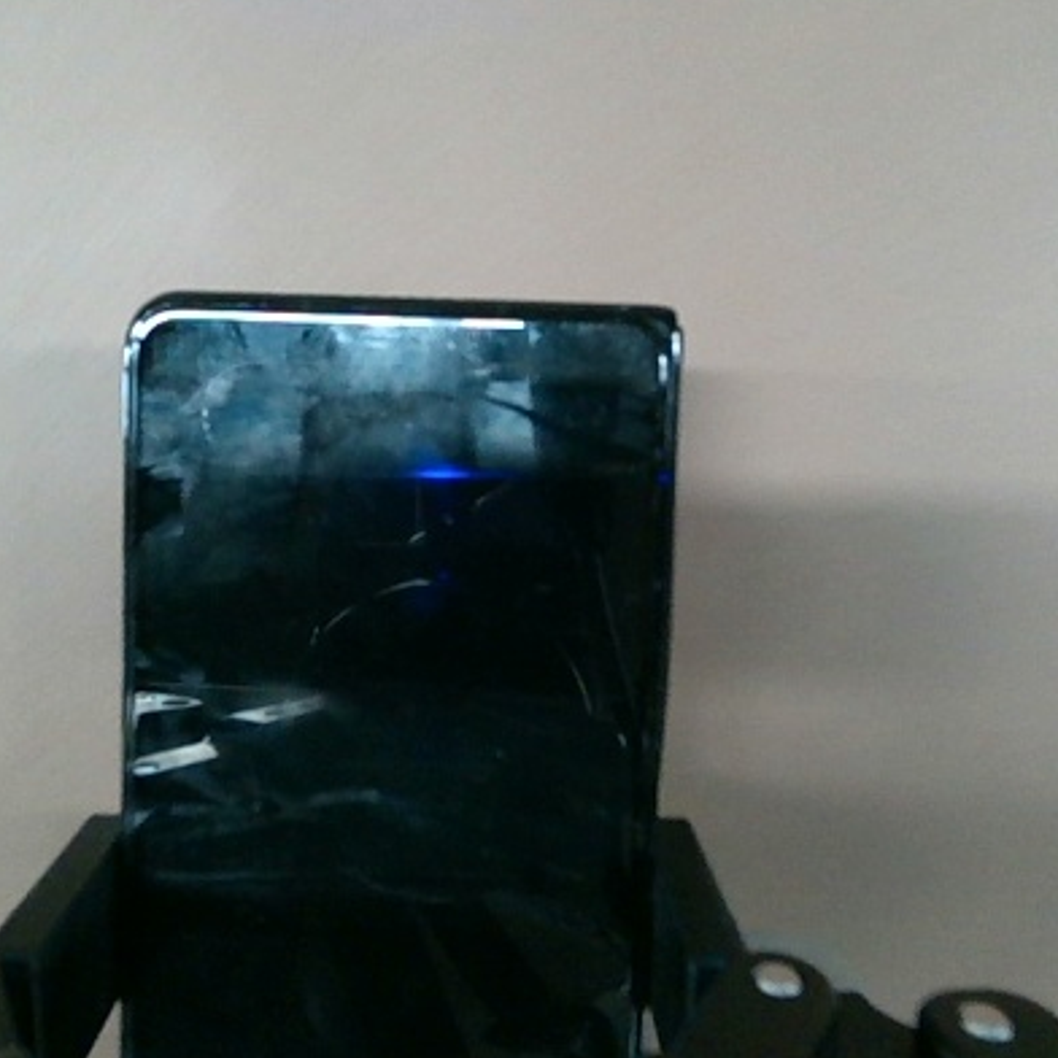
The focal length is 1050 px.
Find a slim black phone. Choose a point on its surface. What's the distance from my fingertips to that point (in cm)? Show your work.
Where the fingertips would meet: pixel (396, 862), depth ~ 16.4 cm
Slim black phone: pixel (400, 506), depth ~ 13.6 cm
Forward = object depth - fingertip depth = 13.6 - 16.4 = -2.8 cm
Right of the fingertips ~ 0.2 cm
Down from the fingertips ~ -5.7 cm
Straight-line distance = sqrt(forward**2 + right**2 + down**2) = sqrt((-2.8)**2 + 0.2**2 + (-5.7)**2) = 6.4 cm
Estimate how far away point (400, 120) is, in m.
0.175
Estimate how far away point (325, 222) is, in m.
0.177
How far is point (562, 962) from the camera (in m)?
0.139
